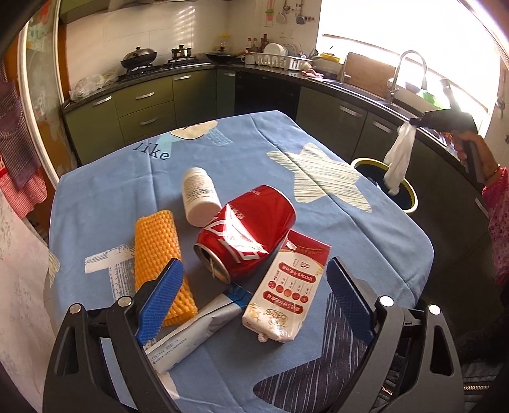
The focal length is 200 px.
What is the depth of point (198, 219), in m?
0.24
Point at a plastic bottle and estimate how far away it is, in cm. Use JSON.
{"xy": [202, 204], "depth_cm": 22.7}
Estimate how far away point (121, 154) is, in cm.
34.6
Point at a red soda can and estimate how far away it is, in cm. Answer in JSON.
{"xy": [250, 227], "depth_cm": 20.1}
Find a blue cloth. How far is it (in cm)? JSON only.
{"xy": [99, 201], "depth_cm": 26.9}
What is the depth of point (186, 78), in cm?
122.9
